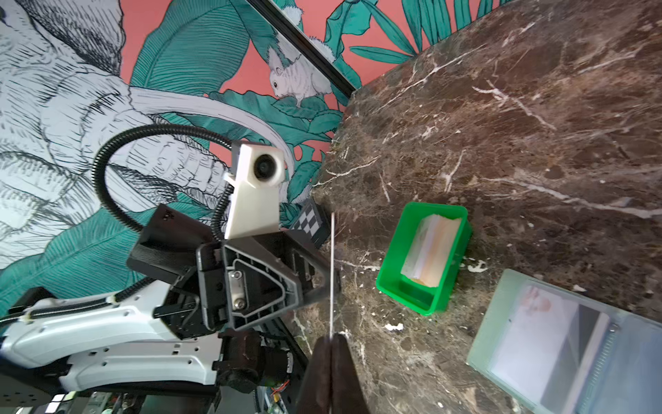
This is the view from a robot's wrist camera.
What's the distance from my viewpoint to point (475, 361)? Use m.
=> 0.241 m
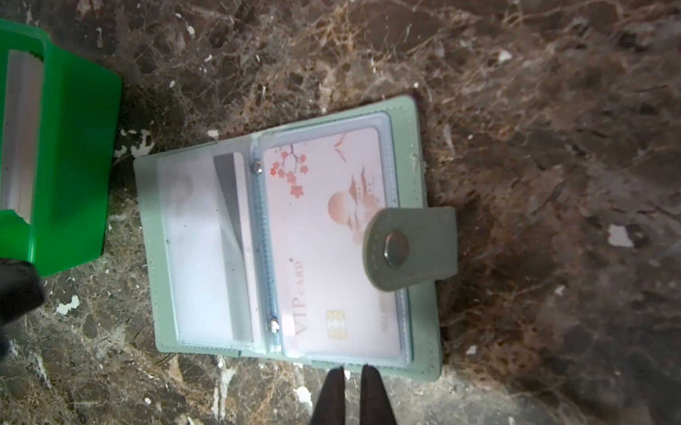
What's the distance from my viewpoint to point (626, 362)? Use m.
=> 0.099 m
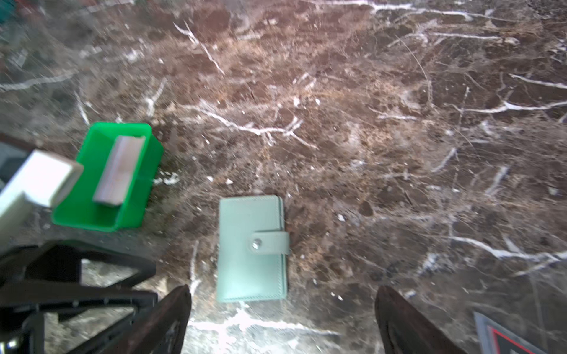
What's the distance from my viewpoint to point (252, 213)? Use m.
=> 0.238 m
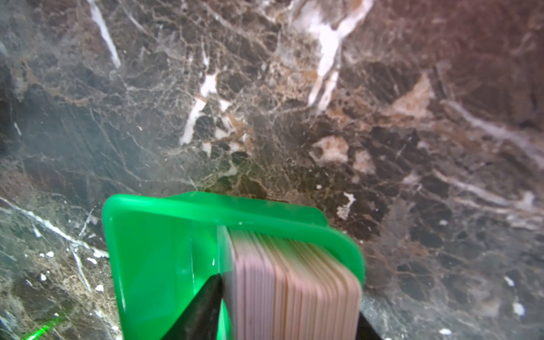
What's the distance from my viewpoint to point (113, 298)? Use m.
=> 0.152 m
